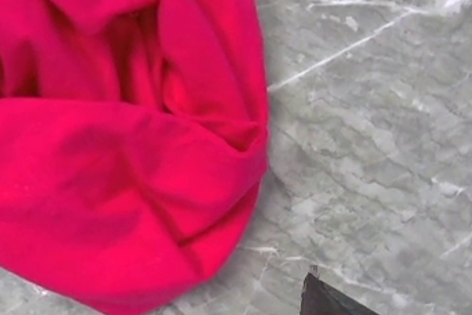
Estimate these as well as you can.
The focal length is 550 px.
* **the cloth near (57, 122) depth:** 0.252 m.
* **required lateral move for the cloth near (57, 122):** Left.
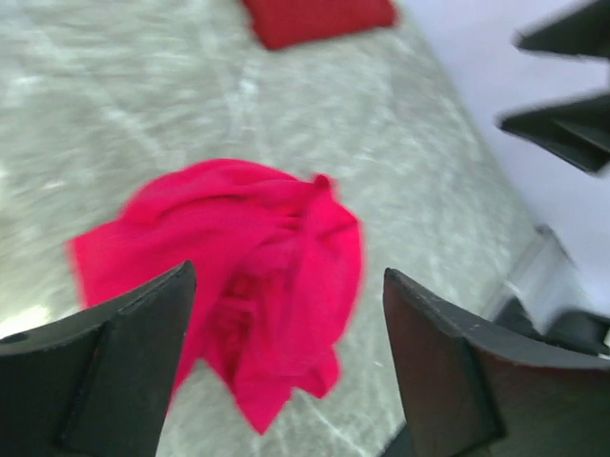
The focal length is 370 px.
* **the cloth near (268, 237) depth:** 0.322 m.
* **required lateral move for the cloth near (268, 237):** Left.
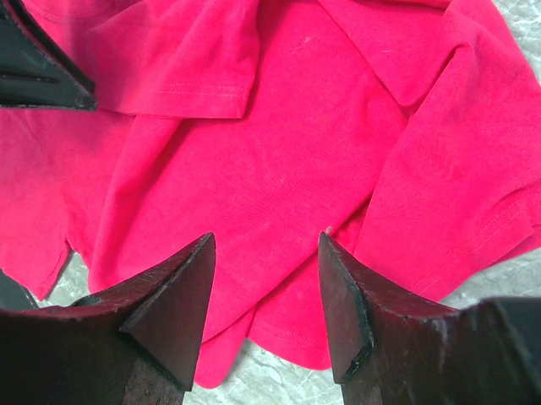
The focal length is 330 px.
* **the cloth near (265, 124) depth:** 0.270 m.
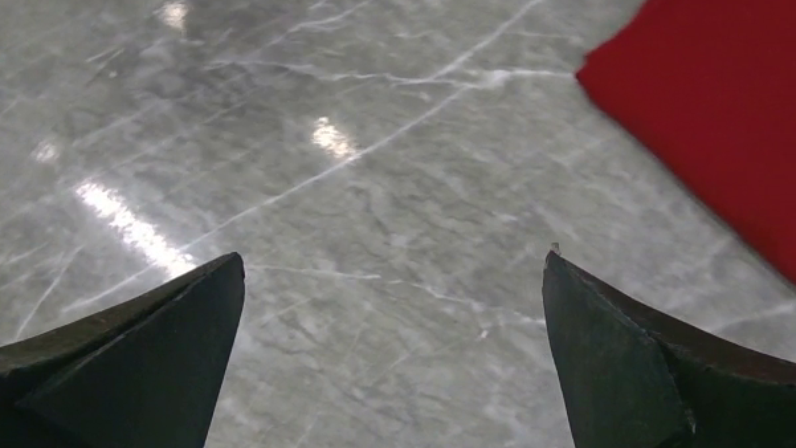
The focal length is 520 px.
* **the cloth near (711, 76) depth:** 0.362 m.
